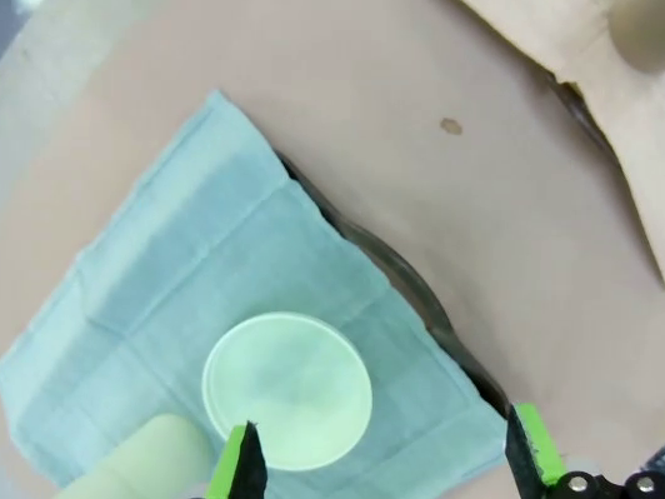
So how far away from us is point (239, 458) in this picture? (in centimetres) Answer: 11.2 centimetres
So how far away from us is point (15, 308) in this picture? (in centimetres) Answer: 36.5 centimetres
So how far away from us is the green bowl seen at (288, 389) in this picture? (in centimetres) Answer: 33.0 centimetres
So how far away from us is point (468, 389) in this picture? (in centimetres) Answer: 31.1 centimetres
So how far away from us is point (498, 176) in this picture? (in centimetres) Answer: 31.0 centimetres
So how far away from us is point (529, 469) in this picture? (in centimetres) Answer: 10.0 centimetres
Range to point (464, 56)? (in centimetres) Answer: 30.0 centimetres
